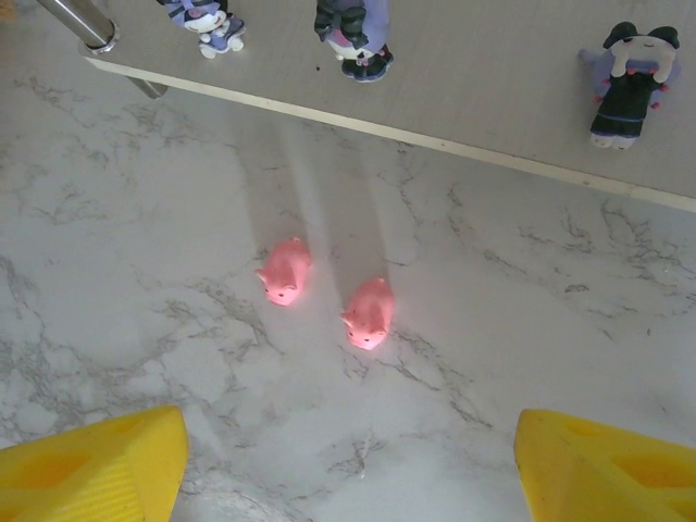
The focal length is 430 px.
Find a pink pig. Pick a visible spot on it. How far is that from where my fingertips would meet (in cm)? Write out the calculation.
Where the fingertips would meet: pixel (350, 429), depth ~ 9.3 cm
Pink pig: pixel (284, 274), depth ~ 29.9 cm
Forward = object depth - fingertip depth = 29.9 - 9.3 = 20.6 cm
Right of the fingertips ~ -4.5 cm
Down from the fingertips ~ -2.9 cm
Total distance = sqrt(forward**2 + right**2 + down**2) = sqrt(20.6**2 + (-4.5)**2 + (-2.9)**2) = 21.3 cm
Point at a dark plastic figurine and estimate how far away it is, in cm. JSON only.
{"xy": [353, 26], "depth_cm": 22.0}
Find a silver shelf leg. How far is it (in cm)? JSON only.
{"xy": [90, 29], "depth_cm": 30.8}
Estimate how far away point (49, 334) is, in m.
0.359
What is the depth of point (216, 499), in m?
0.302
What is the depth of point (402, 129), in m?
0.258
